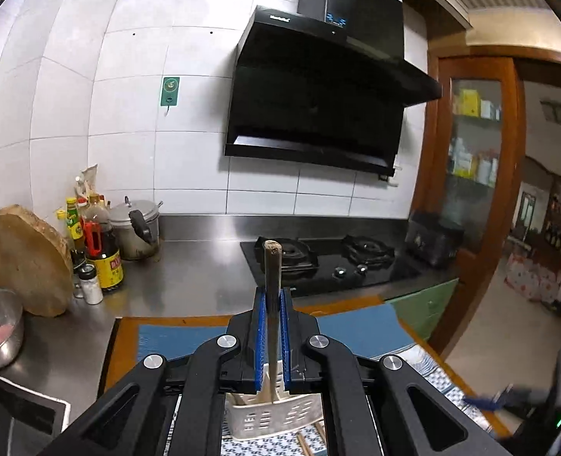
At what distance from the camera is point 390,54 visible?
677mm

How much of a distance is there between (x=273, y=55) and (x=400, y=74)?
1.692ft

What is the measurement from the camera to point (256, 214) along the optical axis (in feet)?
3.616

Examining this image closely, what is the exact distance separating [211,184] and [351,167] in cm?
66.4

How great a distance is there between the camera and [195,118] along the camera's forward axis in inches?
34.22

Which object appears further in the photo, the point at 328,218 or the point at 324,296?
the point at 328,218

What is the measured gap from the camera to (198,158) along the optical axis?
93.4 cm

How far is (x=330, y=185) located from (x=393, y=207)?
501 mm

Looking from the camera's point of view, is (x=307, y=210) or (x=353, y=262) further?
(x=307, y=210)

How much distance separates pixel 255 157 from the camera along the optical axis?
0.957 meters

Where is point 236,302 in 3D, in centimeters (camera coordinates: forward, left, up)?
(66.7, 12.9, -21.7)

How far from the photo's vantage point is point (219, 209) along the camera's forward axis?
41.06 inches

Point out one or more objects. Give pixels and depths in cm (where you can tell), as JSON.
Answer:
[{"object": "wooden chopstick", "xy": [272, 278]}, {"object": "round chopping block", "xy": [25, 260]}, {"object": "white utensil holder", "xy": [271, 417], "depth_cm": 25.3}, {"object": "steel counter", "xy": [194, 270], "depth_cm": 79.4}, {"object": "pot", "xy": [136, 231], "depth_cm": 68.9}]

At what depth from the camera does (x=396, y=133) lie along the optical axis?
1101 mm

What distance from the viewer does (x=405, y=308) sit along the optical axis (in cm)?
88.8

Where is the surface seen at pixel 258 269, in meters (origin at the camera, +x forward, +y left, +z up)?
(0.872, 0.079, -0.151)

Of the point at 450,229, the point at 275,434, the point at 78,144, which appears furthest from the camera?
the point at 450,229

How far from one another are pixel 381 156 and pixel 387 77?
0.441m
